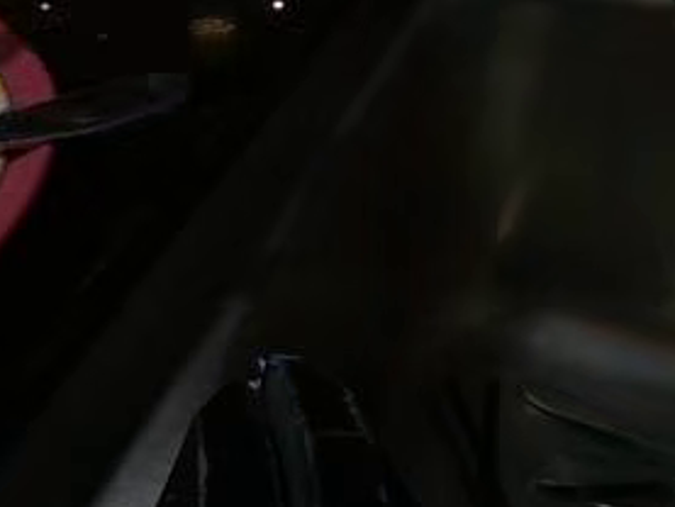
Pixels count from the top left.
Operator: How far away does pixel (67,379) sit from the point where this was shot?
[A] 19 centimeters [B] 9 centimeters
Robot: [A]
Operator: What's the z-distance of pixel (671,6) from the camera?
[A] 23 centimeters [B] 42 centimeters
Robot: [B]
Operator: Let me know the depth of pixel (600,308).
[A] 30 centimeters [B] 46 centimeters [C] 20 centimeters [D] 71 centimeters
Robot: [B]
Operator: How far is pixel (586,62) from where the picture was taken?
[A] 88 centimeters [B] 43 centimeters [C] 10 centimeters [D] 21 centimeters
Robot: [B]
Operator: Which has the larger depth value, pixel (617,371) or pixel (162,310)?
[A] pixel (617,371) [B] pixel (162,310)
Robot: [A]
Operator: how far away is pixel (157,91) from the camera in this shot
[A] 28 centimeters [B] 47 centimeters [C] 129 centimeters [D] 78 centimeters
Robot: [A]
